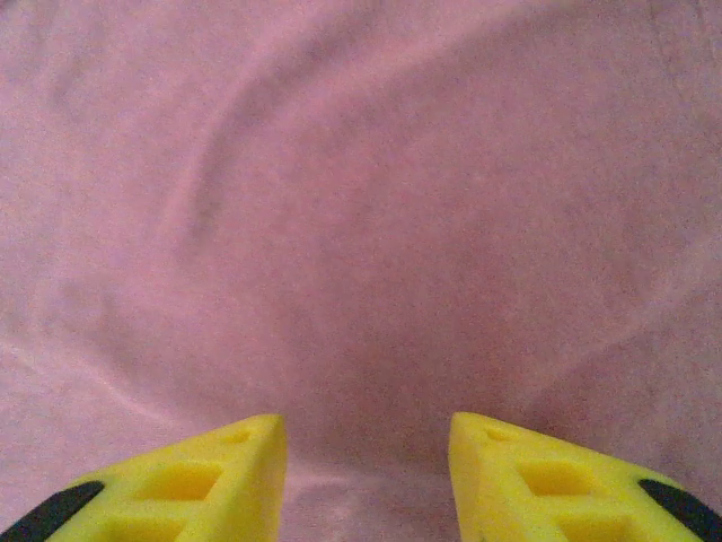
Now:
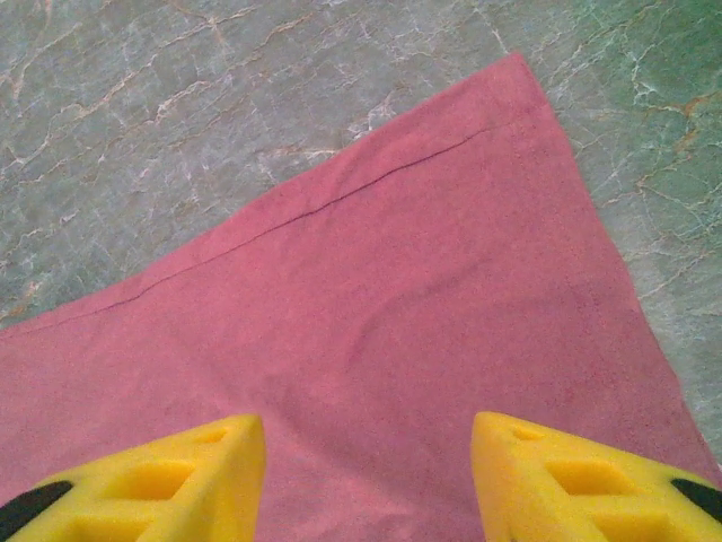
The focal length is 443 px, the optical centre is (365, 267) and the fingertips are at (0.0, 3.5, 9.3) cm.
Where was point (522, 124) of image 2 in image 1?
out of view
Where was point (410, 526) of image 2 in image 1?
[356, 503]
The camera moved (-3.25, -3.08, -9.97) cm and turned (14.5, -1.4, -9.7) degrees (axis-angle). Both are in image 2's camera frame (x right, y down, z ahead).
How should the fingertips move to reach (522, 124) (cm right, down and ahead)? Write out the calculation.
In image 1: out of view, so can't triangulate
Depth ≈ 20.6 cm
Right of the camera = (x - centre x) * depth / focal length = (522 - 365) * 20.6 / 443 = 7.3 cm
Down from the camera = (y - centre y) * depth / focal length = (124 - 267) * 20.6 / 443 = -6.6 cm
Offset = (right, down, depth) - fingertips = (7.3, -6.6, 20.6) - (0.0, 3.5, 9.3) = (7.3, -10.1, 11.3) cm
Is that point where the fingertips would close? no
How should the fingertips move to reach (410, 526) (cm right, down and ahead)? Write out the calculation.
In image 1: (356, 503)
Lens distortion: small
Without the rotation = (356, 503) rotated by (-14.5, 1.4, 9.7) degrees = (308, 667)
Disparity in y = 667 - 526 = 141 px
Pixels from centre = 667 - 267 = 400 px
Depth = (focal length * move down - pixels from centre * move ahead) / disparity = (443 * (-3.08) - 400 * (-9.97)) / 141 = (-1364.44 - (-3988)) / 141 = 2623.56 / 141 = 18.6 cm
Right of the camera ≈ 1.9 cm
Down from the camera ≈ 11.0 cm
Offset = (right, down, depth) - fingertips = (1.9, 11.0, 18.6) - (0.0, 3.5, 9.3) = (1.9, 7.5, 9.3) cm
Is that point where the fingertips would close? no
